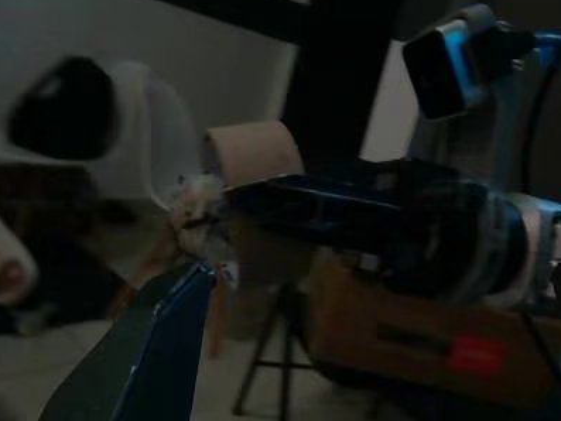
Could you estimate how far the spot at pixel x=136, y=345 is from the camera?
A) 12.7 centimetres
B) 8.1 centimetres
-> B) 8.1 centimetres
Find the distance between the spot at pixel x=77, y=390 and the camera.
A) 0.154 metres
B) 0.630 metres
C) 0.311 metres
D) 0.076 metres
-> D) 0.076 metres
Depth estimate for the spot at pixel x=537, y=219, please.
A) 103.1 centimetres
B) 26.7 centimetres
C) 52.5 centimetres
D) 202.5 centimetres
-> B) 26.7 centimetres
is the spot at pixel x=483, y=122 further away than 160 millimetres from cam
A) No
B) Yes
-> B) Yes
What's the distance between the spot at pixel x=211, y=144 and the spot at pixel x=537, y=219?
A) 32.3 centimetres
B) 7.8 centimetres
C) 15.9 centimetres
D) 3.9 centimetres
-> C) 15.9 centimetres
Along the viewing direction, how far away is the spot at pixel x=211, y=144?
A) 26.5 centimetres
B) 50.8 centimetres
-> A) 26.5 centimetres
